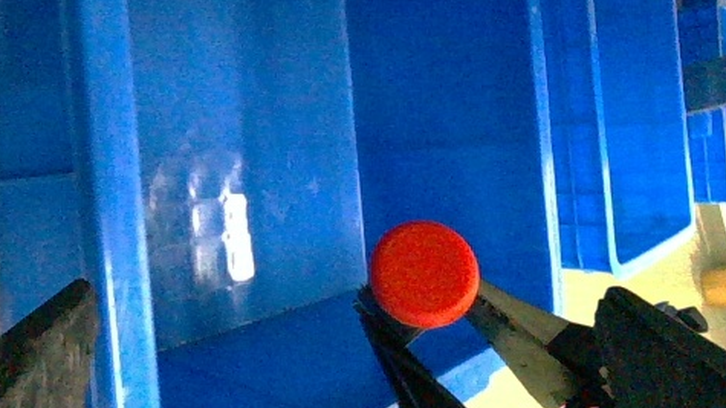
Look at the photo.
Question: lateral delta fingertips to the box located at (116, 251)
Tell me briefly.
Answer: Probably 6.2 centimeters to the left.

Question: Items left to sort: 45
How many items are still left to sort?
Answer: There are 45 items left to sort.

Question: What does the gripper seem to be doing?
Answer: Moving an object into or out of a bin

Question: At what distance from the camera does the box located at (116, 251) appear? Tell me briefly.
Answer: 19.4 centimeters, roughly.

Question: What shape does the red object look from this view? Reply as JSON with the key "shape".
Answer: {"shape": "round"}

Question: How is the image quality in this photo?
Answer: Grainy and slightly blurry

